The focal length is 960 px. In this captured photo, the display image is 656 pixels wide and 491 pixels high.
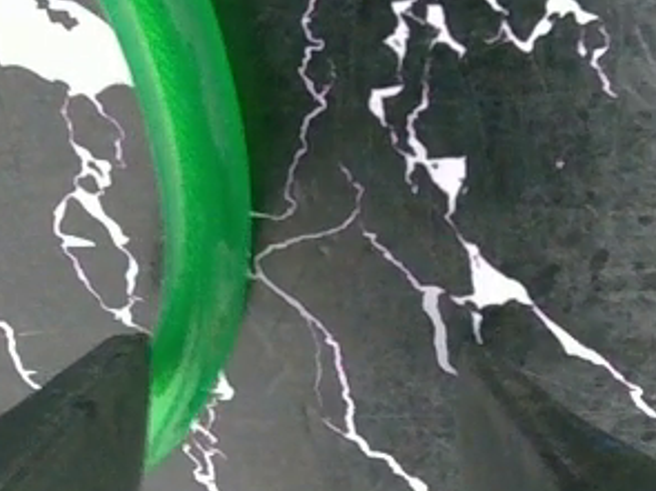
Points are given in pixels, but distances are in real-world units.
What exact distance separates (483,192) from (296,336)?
41mm

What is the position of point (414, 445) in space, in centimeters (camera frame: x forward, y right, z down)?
(16.5, 1.5, 3.4)

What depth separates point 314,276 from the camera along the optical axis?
0.14 meters

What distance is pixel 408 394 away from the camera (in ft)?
0.52

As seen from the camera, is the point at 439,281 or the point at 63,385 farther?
the point at 439,281

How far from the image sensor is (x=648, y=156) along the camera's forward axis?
12.4 cm

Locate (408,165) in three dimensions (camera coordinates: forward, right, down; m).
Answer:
(0.130, 0.011, -0.011)

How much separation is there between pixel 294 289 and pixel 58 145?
41 mm

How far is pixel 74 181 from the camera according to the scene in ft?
0.46

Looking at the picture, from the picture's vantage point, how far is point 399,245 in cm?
13.9

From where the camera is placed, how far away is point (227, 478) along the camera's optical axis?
0.18 m

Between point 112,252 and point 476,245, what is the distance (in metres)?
0.06

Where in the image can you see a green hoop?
[201, 147]

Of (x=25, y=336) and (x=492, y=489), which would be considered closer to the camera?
(x=492, y=489)

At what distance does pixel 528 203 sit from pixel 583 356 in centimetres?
3.0

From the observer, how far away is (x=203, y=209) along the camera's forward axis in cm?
13.3

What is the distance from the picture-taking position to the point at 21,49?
0.13 metres

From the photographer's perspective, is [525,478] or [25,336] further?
[25,336]
